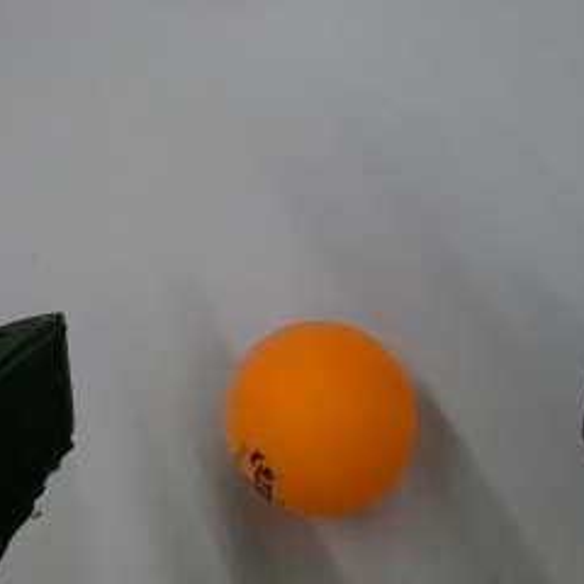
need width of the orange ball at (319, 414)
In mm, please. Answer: 39
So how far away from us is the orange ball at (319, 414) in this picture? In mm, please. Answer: 99
